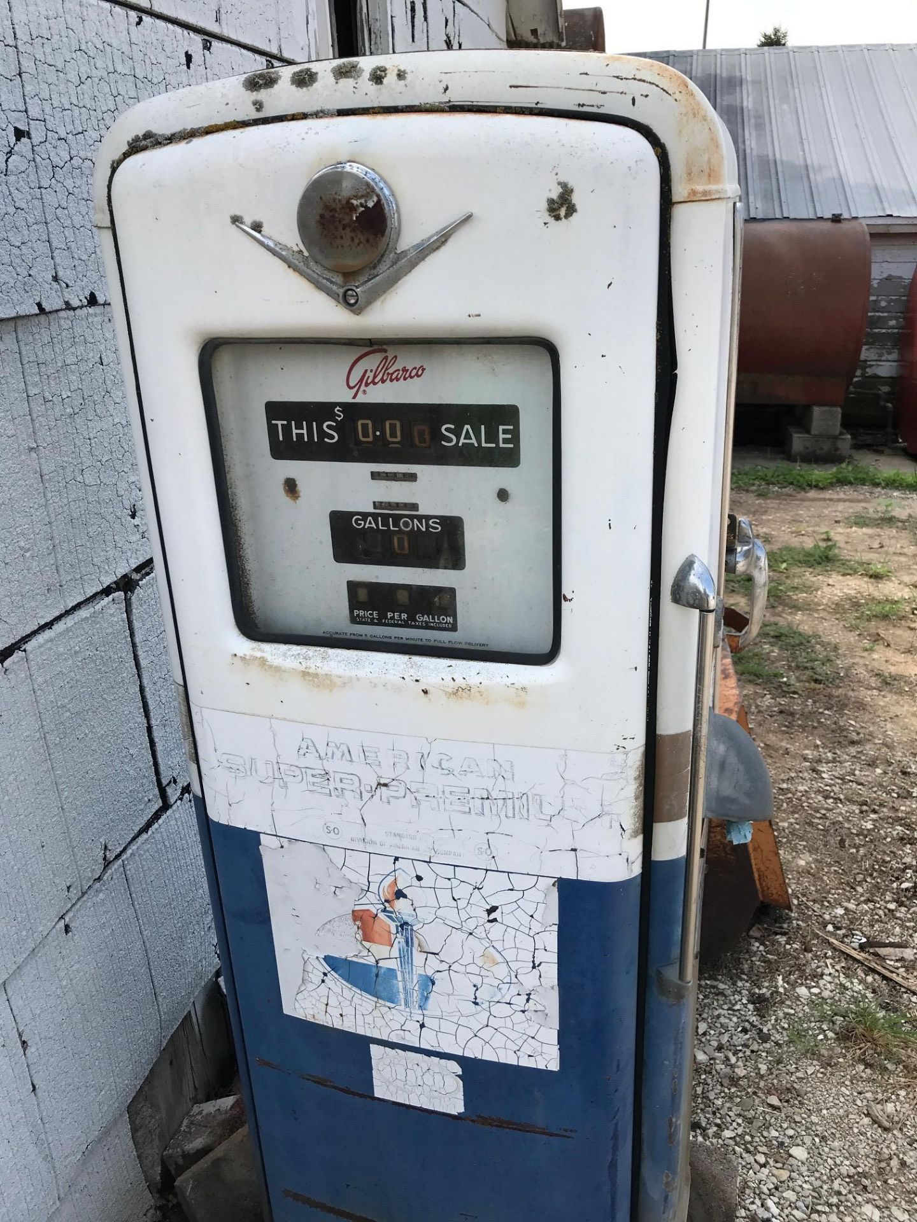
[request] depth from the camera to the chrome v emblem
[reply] 1.48 m
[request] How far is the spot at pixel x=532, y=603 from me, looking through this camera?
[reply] 1.60 m
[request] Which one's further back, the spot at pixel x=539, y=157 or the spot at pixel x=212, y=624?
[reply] the spot at pixel x=212, y=624
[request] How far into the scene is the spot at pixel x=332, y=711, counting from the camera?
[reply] 1.66 m
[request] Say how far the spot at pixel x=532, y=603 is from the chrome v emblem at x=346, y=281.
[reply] 0.41 m
